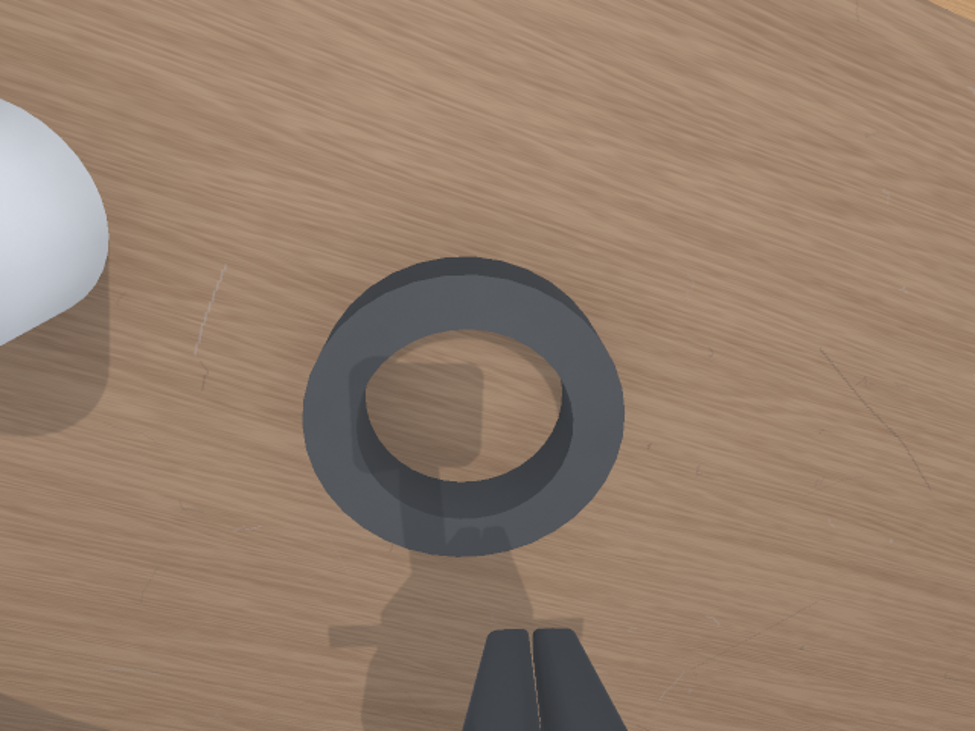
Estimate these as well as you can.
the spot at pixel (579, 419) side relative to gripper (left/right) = right
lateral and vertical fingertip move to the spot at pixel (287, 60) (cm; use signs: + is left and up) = 7, 11
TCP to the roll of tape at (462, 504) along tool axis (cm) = 11
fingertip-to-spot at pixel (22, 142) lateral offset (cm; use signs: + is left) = 14
